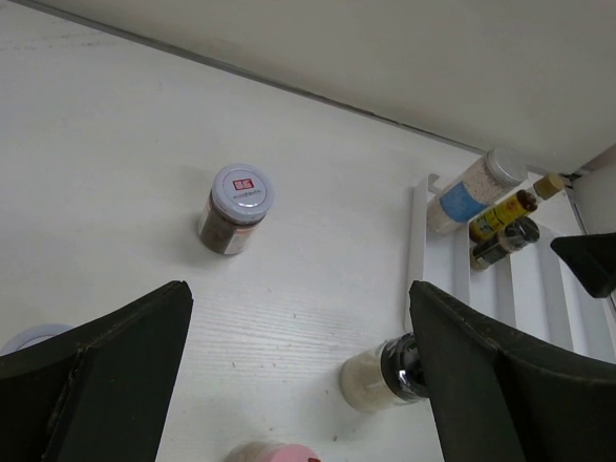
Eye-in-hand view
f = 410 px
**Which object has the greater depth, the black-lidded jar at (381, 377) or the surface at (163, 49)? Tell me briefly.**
That's the surface at (163, 49).

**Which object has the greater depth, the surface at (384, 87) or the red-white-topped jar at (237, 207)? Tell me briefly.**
That's the surface at (384, 87).

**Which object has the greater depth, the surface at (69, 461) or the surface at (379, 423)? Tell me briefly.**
That's the surface at (379, 423).

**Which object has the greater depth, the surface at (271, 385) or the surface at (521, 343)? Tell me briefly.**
That's the surface at (271, 385).

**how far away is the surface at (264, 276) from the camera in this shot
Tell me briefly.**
Approximately 47.4 centimetres.

